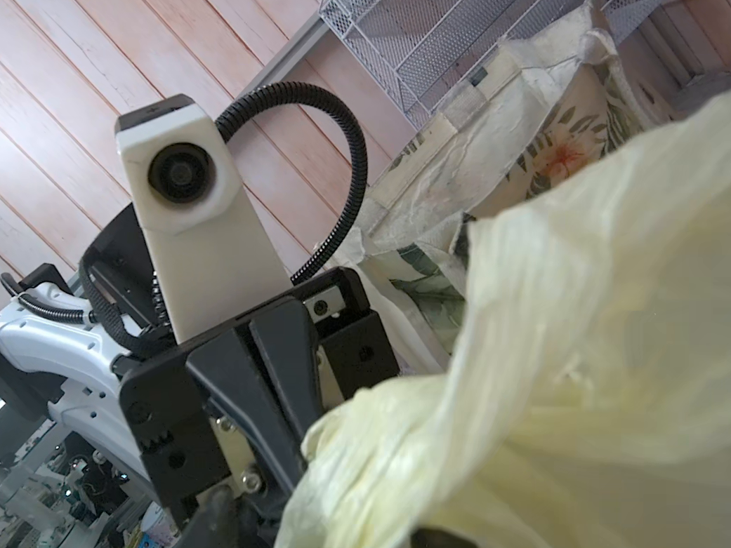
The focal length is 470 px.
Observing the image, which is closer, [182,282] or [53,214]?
[182,282]

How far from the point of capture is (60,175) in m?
0.676

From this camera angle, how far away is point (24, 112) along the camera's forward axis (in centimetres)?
65.1

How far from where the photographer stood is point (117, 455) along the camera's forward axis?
1.447 ft

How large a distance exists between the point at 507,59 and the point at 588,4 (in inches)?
4.44

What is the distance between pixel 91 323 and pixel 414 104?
0.499 metres

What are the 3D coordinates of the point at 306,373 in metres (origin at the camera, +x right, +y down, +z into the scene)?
(-0.018, 0.027, 0.141)

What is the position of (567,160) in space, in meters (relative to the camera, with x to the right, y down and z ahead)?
(0.126, -0.069, 0.309)

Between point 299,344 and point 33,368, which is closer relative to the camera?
point 299,344

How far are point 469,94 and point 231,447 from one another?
1.373ft

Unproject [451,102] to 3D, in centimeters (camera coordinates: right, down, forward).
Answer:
(8.6, -16.7, 48.6)

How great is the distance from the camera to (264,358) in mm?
151

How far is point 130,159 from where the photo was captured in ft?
0.451

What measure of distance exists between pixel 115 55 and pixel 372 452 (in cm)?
75.7

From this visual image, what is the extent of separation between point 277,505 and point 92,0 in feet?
2.473

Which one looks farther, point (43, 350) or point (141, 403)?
point (43, 350)

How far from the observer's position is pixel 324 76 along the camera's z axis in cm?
69.3

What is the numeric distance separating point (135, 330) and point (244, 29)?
556 millimetres

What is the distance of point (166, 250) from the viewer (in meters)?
0.158

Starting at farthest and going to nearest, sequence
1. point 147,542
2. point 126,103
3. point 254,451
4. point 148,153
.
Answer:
1. point 147,542
2. point 126,103
3. point 254,451
4. point 148,153

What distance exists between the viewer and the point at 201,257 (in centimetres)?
16.4

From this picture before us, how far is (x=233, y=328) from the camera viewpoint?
0.543 feet

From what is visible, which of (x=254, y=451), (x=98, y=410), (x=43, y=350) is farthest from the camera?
(x=98, y=410)
